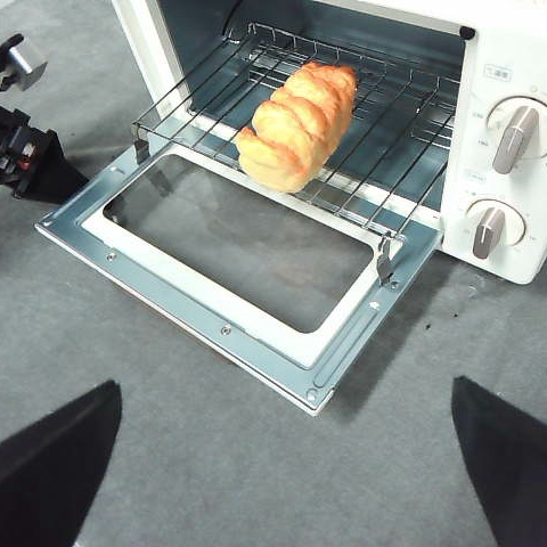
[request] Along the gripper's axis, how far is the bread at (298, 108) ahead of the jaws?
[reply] 262 millimeters.
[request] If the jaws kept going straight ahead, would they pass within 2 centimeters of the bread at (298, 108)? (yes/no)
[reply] No.
